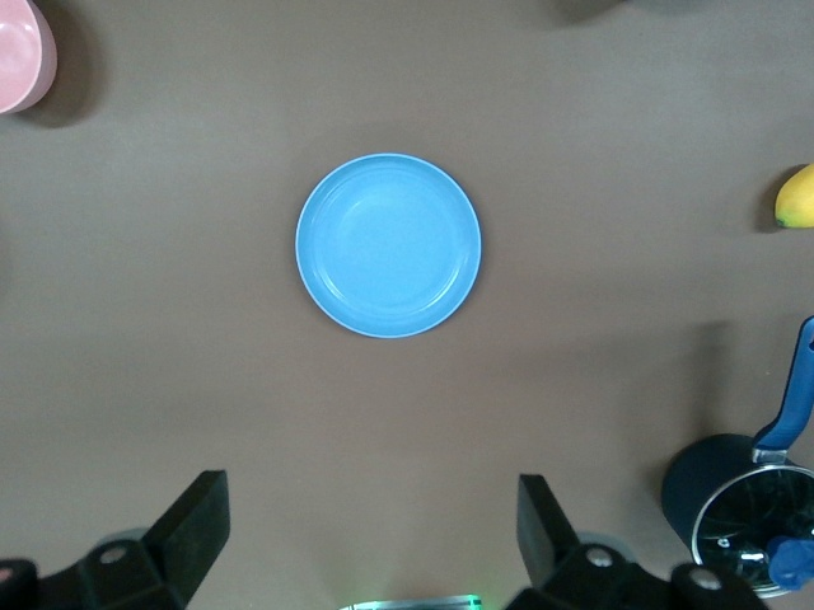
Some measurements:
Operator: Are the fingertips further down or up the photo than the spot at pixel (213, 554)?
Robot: up
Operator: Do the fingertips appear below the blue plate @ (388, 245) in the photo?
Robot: yes
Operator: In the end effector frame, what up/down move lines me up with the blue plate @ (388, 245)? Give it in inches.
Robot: 3.2 in up
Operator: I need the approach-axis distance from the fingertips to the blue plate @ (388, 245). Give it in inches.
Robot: 15.6 in
